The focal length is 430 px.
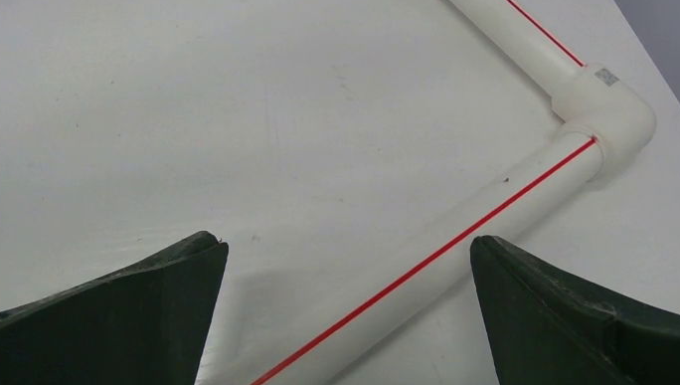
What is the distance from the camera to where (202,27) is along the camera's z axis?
0.820 feet

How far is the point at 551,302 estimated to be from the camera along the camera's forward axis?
9.1 centimetres

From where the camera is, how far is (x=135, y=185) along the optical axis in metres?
0.20

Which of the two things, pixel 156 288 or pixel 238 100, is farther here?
pixel 238 100

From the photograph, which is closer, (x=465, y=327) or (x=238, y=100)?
(x=465, y=327)

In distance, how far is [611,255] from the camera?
0.21m

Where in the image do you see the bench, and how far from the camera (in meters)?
(87, 76), 0.226 meters

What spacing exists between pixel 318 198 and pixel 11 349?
153 millimetres

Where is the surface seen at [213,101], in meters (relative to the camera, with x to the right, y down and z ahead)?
(-0.066, -0.047, 0.227)

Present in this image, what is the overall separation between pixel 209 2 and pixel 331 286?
187 mm

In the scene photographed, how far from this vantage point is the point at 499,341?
123 mm

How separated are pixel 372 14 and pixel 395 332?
193mm

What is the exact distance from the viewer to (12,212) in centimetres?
18.9

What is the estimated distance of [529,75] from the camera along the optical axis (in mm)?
243

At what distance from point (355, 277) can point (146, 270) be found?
4.04 inches

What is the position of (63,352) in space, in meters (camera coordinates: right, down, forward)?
(-0.044, 0.025, 0.069)

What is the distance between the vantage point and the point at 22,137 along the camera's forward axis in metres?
0.21
